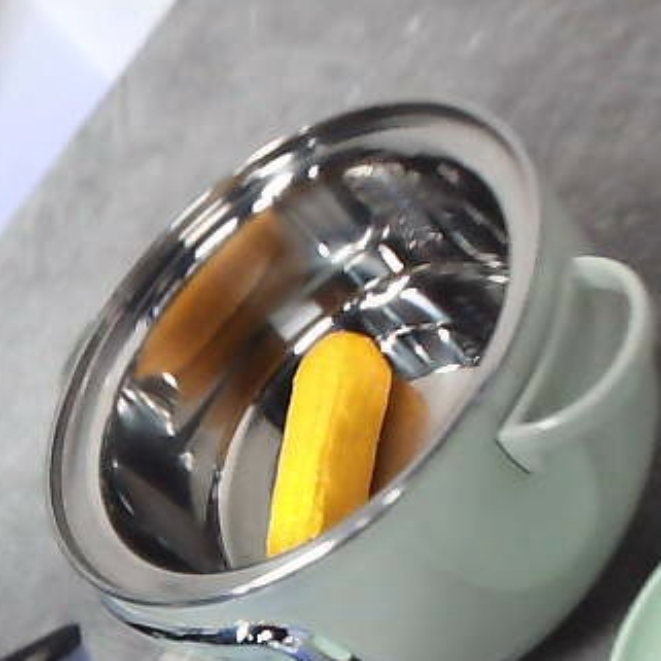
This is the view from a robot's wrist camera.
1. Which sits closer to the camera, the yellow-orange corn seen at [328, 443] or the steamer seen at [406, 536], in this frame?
The steamer
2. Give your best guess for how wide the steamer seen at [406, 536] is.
Around 21.0cm
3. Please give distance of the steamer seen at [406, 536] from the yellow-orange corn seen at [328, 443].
Around 10.4cm
